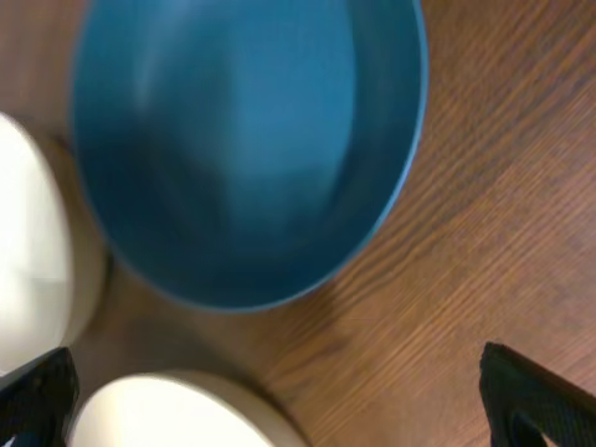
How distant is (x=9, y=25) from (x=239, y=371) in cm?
33.6

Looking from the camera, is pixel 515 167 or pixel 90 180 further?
pixel 90 180

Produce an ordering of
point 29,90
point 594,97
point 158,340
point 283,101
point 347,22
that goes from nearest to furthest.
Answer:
point 594,97, point 347,22, point 283,101, point 158,340, point 29,90

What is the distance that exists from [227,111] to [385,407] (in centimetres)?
18.7

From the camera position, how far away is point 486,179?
186 mm

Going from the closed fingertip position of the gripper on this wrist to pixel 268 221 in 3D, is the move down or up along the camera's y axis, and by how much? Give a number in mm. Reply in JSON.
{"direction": "up", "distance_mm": 36}

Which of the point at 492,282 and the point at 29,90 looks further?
the point at 29,90

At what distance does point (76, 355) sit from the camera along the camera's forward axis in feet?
1.05

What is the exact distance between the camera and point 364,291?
0.21 m

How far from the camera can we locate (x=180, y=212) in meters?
0.25

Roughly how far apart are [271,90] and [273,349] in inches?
5.93

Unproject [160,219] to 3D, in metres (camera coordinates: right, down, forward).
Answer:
(-0.085, -0.003, 0.244)

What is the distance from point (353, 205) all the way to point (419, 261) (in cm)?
4.2

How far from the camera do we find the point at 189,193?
9.89 inches

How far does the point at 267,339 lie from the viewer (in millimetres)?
242

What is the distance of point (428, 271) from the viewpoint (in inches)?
7.86

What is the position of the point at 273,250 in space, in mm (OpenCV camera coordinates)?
(-14, 15, 230)

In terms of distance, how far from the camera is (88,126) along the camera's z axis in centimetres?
22.9

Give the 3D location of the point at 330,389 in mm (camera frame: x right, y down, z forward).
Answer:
(18, 93, 228)

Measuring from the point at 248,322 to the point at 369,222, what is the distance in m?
0.12

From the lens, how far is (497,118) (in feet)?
0.59

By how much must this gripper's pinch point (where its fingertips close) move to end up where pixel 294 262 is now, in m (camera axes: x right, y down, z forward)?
(0.005, -0.014, 0.117)

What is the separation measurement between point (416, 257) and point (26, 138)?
244mm

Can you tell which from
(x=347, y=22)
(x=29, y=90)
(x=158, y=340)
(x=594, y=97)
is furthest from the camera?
(x=29, y=90)

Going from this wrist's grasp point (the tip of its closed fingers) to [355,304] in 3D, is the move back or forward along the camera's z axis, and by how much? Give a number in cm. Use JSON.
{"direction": "forward", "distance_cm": 12.2}

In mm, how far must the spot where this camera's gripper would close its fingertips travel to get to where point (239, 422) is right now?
132

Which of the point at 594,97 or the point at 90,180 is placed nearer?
the point at 594,97
